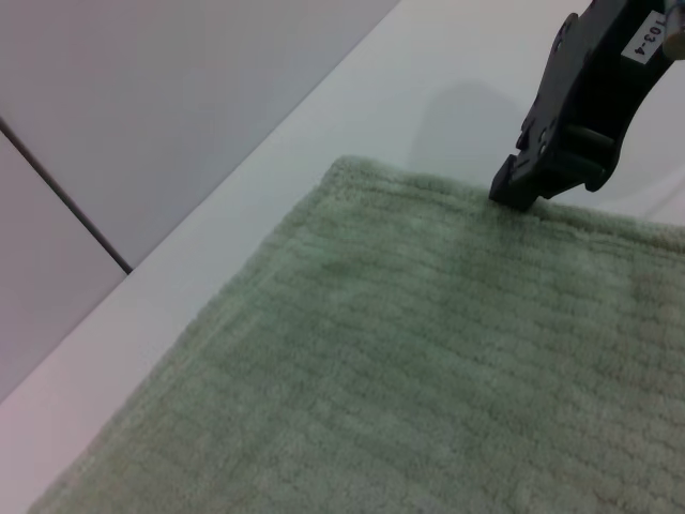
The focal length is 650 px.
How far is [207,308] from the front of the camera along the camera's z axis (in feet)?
1.08

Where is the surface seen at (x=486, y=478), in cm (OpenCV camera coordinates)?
(5.3, 7.7, 23.0)

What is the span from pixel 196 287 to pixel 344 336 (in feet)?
0.32

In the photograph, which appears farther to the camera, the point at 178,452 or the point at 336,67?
the point at 336,67

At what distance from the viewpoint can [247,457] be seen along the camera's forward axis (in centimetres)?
26.5

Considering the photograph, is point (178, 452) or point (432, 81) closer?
point (178, 452)

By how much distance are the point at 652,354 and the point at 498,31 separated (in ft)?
0.80

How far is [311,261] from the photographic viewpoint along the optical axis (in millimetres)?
327

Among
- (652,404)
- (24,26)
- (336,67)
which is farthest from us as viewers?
(336,67)

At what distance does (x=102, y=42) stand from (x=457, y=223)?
0.630 feet

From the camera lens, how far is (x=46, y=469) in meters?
0.30

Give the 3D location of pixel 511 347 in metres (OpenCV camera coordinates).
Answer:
(0.070, 0.035, 0.260)

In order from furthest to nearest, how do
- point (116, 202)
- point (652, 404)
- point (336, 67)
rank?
point (336, 67)
point (116, 202)
point (652, 404)

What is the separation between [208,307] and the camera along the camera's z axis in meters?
0.33

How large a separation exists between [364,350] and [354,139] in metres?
0.15

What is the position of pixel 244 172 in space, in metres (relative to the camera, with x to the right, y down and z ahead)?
(-0.056, -0.054, 0.401)

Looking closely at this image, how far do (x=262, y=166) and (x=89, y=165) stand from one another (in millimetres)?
102

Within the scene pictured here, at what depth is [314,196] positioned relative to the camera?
1.182 feet

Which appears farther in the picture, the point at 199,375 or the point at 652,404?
the point at 199,375

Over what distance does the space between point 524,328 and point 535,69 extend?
0.582 feet

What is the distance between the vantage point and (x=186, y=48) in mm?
353

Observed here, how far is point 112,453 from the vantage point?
0.950 feet

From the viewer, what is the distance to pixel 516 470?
9.02 inches
